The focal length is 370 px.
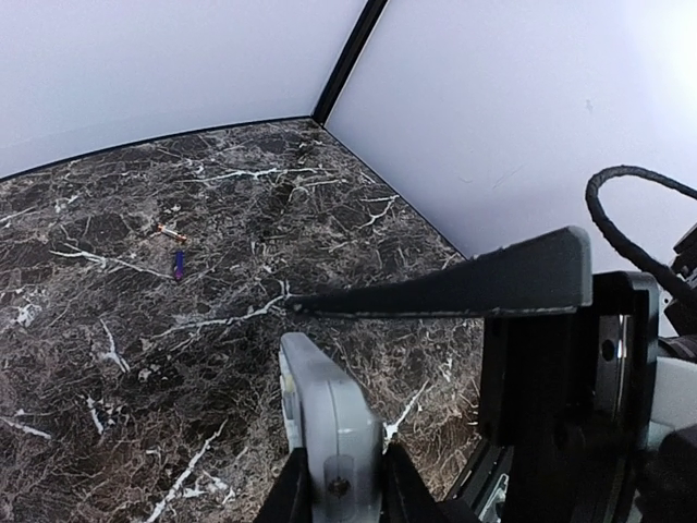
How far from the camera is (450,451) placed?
0.431 m

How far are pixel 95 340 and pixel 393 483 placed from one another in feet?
1.259

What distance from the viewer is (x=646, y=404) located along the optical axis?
0.071m

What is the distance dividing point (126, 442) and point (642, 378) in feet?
1.260

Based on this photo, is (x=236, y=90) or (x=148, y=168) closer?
(x=148, y=168)

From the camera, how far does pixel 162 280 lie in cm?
42.4

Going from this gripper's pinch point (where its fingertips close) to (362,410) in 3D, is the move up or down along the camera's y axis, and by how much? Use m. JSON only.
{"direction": "up", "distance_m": 0.020}

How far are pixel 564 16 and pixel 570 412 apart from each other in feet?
2.411

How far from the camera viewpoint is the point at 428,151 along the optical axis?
0.795 m

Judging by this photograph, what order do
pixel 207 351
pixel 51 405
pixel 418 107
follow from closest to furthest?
pixel 51 405
pixel 207 351
pixel 418 107

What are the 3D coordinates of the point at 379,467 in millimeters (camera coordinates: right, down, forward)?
(10, 50, 82)

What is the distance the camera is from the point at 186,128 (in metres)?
0.650

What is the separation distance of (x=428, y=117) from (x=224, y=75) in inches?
17.17

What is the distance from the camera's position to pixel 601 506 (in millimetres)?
69

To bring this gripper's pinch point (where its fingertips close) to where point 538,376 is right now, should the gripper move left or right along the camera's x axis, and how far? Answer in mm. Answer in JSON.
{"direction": "right", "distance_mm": 63}

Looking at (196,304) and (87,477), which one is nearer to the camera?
(87,477)

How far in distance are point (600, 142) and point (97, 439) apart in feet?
2.802

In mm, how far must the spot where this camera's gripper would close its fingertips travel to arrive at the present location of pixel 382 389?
384

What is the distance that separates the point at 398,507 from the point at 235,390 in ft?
1.136

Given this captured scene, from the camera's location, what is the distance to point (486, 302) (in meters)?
0.082

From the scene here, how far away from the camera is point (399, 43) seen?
73.9 cm

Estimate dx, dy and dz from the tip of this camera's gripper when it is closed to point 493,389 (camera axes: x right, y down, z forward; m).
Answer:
(0.054, -0.008, 0.031)

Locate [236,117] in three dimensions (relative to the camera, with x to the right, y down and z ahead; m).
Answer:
(-0.217, -0.308, 0.729)

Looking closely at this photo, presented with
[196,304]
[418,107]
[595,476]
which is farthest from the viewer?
[418,107]

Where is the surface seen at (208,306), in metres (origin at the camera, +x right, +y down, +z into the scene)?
(-0.158, 0.052, 0.430)

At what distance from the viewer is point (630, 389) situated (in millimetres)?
75

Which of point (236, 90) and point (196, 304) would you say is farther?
point (236, 90)
